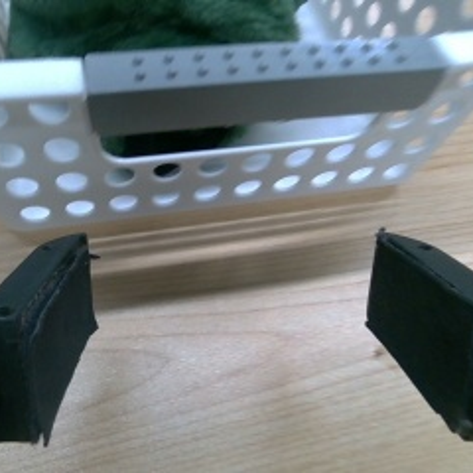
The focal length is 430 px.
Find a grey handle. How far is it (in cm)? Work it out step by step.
Pixel: (235, 83)
Edge pixels: (88, 95), (443, 70)
Size in pixels = sqrt((443 - 88)^2 + (95 - 70)^2) = 356 px
True size: about 7.8 cm
Depth = focal length * true size / size in pixels = 430 * 7.8 / 356 = 9.4 cm
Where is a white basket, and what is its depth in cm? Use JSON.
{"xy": [296, 164], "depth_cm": 13.8}
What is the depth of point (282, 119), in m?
0.098
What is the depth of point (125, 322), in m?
0.139
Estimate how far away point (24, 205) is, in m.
0.132
